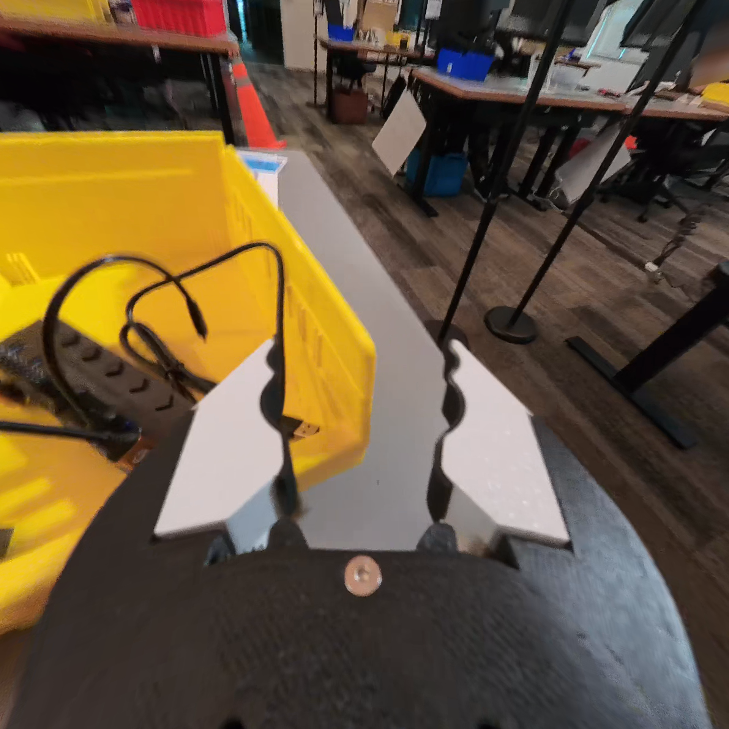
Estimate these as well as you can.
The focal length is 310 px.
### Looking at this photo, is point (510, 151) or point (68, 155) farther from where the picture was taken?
Point (510, 151) is further away.

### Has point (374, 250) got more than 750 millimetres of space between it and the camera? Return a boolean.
true

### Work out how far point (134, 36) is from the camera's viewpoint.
It's roughly 1066 millimetres from the lens.

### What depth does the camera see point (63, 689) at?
Its depth is about 42 millimetres.

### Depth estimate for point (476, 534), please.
67 millimetres or so.

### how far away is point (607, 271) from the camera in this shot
The camera is 1907 millimetres from point (607, 271).

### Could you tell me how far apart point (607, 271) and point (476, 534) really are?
About 2447 millimetres.

